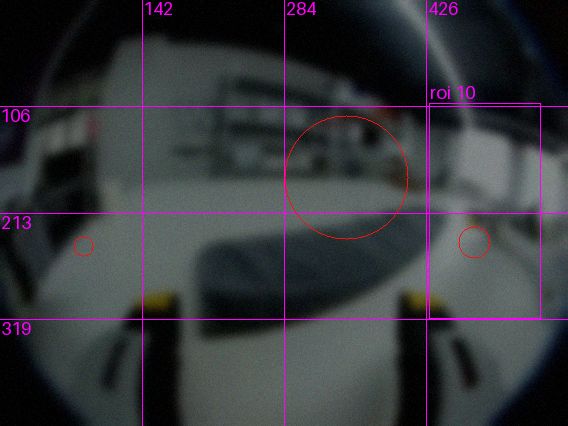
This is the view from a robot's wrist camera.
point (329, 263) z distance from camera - 23 cm
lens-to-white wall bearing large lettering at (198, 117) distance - 204 cm
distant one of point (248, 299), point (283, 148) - point (283, 148)
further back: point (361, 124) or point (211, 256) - point (361, 124)
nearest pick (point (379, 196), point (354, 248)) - point (354, 248)
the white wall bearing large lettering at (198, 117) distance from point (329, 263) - 255 cm
